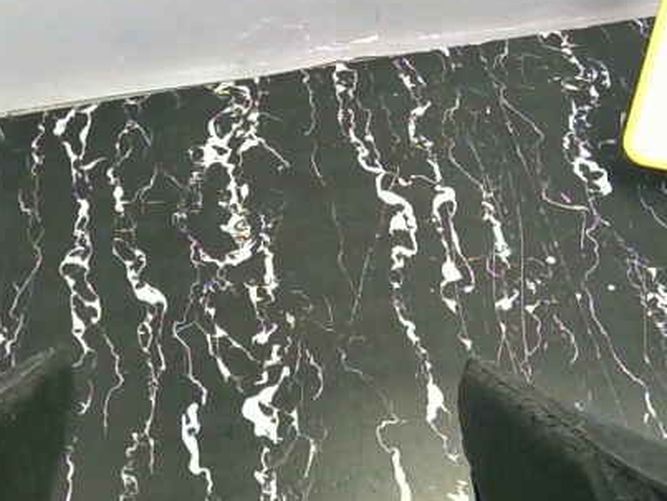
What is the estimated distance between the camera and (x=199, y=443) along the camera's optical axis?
0.456 meters

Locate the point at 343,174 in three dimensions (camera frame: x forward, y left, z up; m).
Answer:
(0.586, -0.008, 0.067)

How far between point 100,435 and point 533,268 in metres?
0.359

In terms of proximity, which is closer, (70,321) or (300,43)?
(70,321)

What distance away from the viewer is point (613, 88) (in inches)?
24.95

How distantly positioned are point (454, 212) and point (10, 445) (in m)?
0.487

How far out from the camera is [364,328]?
505 millimetres

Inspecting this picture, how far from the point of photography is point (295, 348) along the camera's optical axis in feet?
1.630

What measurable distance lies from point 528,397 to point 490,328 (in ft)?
1.316

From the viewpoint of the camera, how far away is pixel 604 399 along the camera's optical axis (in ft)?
1.553

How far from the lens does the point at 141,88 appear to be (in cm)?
64.9

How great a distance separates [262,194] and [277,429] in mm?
213

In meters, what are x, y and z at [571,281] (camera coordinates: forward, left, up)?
(0.524, -0.185, -0.025)

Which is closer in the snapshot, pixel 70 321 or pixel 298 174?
pixel 70 321

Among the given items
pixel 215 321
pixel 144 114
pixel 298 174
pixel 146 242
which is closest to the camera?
pixel 215 321

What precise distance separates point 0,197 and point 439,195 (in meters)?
0.399

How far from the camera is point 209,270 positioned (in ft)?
1.755

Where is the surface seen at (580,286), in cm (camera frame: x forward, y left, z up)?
(52.2, -19.0, -2.9)

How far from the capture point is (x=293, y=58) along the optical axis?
26.00 inches

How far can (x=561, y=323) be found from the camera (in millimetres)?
505

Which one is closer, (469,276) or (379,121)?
(469,276)

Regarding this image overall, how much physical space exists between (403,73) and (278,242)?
0.226 metres

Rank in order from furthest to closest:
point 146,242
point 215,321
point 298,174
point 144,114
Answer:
point 144,114, point 298,174, point 146,242, point 215,321
